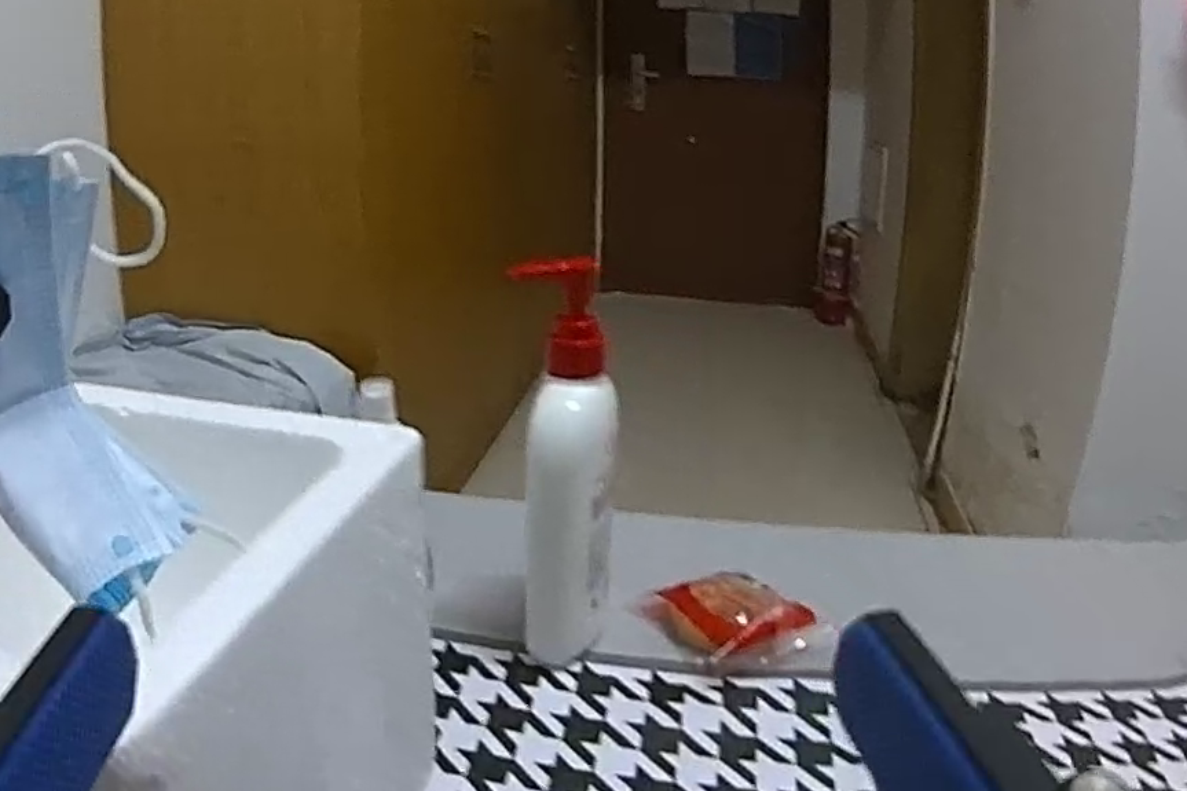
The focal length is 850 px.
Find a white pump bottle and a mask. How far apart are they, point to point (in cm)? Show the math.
White pump bottle: at (572, 497), depth ≈ 37.7 cm
Mask: at (29, 318), depth ≈ 23.7 cm
Offset across the image ≈ 19.6 cm
Depth offset = 37.7 − 23.7 = 14.0 cm
Distance = √(offset across the image² + depth offset²) = √(19.6² + 14.0²) = 24.1 cm
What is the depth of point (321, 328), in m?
1.571
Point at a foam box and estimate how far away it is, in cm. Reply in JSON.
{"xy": [263, 676], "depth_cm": 19.7}
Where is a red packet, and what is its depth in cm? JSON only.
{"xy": [731, 614], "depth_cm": 40.7}
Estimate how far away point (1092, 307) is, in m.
1.129
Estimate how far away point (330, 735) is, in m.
0.234
